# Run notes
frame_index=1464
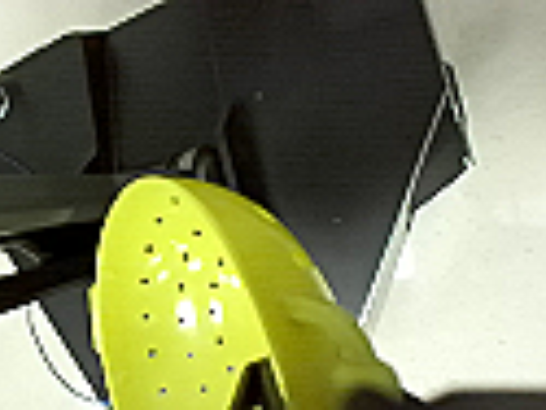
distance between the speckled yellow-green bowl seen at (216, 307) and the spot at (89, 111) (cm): 44
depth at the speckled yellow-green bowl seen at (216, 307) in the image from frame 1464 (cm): 20
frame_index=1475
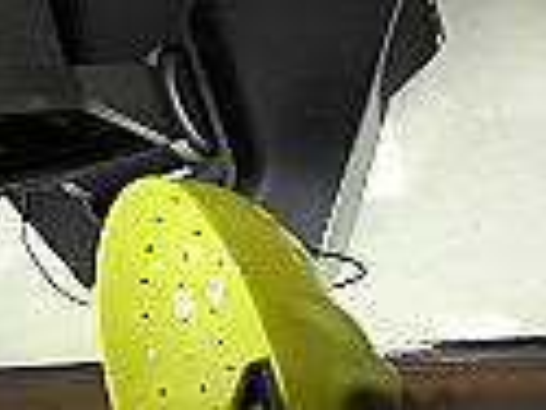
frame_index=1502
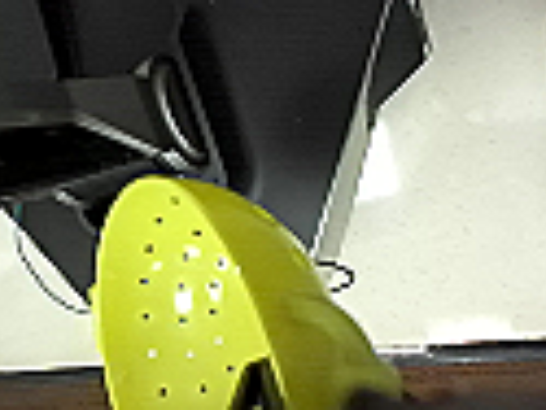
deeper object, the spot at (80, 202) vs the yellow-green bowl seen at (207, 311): spot at (80, 202)
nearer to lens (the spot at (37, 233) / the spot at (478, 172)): spot at (37, 233)
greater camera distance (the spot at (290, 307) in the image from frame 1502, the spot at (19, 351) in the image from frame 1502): spot at (19, 351) in the image from frame 1502
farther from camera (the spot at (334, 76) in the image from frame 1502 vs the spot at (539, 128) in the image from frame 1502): spot at (539, 128) in the image from frame 1502
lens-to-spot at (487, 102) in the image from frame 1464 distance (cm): 64
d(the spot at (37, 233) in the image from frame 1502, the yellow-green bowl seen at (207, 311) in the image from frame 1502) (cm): 48
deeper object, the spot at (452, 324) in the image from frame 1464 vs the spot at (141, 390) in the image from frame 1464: spot at (452, 324) in the image from frame 1464
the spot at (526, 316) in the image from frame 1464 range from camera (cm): 65
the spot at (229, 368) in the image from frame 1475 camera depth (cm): 19
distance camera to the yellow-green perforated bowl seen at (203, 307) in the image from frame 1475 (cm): 20
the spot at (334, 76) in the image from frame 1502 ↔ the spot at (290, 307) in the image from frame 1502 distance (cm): 32
